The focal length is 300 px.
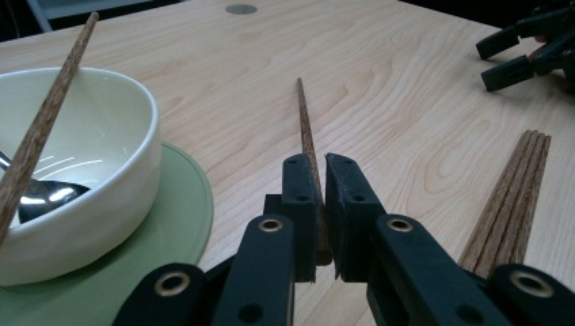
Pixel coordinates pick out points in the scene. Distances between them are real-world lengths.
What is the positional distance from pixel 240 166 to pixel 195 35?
0.25 m

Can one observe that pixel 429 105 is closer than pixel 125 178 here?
No

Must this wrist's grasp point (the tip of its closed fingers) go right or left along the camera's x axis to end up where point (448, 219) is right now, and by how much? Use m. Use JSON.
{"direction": "right", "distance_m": 0.097}

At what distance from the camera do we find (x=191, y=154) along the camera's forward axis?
0.23 m

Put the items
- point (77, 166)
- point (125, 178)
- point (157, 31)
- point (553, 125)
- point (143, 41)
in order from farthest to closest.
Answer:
point (157, 31) > point (143, 41) > point (553, 125) > point (77, 166) > point (125, 178)

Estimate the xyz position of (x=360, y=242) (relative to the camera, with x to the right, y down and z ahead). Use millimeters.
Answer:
(19, 21, 78)

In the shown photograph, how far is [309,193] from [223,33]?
370 millimetres

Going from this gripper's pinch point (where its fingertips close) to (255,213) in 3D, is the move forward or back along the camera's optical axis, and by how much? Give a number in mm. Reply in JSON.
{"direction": "forward", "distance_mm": 76}

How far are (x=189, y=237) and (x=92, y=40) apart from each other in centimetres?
32.4

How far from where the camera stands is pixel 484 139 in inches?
10.17

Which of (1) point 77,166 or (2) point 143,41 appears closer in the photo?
(1) point 77,166

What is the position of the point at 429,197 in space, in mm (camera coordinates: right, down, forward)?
(100, 24, 207)

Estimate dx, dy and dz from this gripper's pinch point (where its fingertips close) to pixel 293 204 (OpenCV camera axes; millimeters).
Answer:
(-8, 3, -36)

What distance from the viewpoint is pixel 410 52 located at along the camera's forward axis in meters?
0.38

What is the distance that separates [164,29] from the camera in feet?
1.28

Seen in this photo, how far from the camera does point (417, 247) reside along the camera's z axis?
6.3 centimetres

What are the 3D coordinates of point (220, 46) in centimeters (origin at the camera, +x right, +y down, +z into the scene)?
(-8.3, -14.3, 36.2)

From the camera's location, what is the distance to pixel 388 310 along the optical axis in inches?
2.61

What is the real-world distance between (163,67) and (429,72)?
0.30m

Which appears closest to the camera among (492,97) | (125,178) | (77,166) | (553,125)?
(125,178)

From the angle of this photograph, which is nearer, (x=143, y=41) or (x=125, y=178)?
(x=125, y=178)

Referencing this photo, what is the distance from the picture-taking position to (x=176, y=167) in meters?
0.21

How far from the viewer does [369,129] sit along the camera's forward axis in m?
0.26

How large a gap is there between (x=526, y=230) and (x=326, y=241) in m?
0.17

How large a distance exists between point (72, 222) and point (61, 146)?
107mm

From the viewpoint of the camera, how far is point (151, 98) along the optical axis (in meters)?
0.15

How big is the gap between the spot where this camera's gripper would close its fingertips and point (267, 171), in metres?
0.10
